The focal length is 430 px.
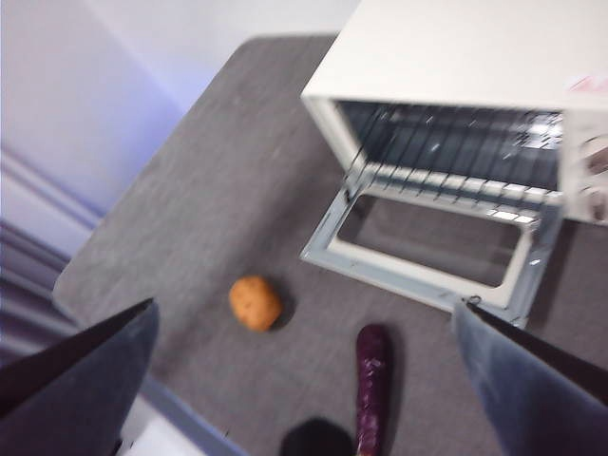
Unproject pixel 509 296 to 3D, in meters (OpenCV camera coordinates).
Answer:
(0.212, 0.076, 0.460)

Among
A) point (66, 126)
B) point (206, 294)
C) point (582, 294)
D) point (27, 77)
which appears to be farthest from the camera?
point (66, 126)

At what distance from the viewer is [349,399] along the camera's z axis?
514 millimetres

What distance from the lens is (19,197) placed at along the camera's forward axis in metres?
1.304

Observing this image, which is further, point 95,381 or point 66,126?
point 66,126

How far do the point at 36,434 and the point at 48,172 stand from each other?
1505 mm

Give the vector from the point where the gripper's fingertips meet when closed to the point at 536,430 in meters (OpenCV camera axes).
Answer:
(0.050, 0.019, -0.039)

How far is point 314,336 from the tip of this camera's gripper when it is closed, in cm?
45.9

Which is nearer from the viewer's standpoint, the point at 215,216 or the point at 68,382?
the point at 68,382

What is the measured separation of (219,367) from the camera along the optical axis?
0.612m

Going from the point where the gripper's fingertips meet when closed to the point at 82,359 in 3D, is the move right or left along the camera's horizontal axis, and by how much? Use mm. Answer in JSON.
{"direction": "left", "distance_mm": 48}

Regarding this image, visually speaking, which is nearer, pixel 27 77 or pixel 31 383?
pixel 31 383

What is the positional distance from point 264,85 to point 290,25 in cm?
17.9

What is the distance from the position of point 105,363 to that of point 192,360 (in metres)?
0.579

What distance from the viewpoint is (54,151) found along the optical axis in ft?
4.420

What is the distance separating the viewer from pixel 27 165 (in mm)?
1297

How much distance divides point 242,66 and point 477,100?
74.6 centimetres

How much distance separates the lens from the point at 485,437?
43.8 centimetres

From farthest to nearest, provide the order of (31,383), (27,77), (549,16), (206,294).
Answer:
(27,77)
(206,294)
(549,16)
(31,383)

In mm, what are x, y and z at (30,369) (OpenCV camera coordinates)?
(-55, 28, 85)

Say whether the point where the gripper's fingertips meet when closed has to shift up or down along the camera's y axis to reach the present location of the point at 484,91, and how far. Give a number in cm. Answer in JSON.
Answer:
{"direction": "up", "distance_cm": 15.3}

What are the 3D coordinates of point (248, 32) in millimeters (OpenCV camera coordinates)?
(-162, -496, 1101)

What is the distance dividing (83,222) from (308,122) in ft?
3.409

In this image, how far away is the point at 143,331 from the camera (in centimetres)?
11.5

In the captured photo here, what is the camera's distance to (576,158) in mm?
405

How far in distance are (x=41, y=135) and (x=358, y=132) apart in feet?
3.761

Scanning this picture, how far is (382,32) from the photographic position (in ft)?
1.730
